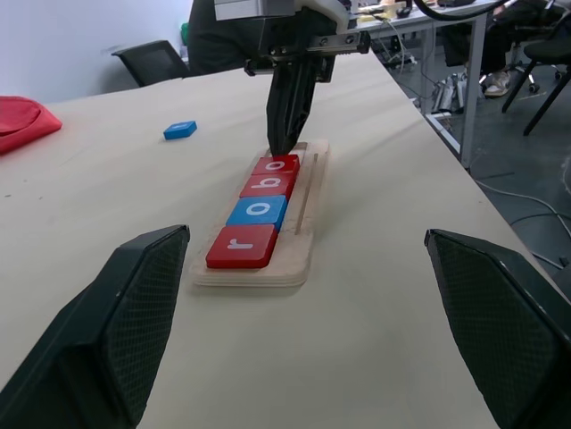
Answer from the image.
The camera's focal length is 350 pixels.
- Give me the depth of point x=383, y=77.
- 46.3 centimetres
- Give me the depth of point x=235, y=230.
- 19.2 centimetres
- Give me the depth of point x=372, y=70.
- 50.8 centimetres
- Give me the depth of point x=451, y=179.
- 22.6 centimetres
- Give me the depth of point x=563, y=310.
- 6.0 centimetres
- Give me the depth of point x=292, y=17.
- 22.6 centimetres
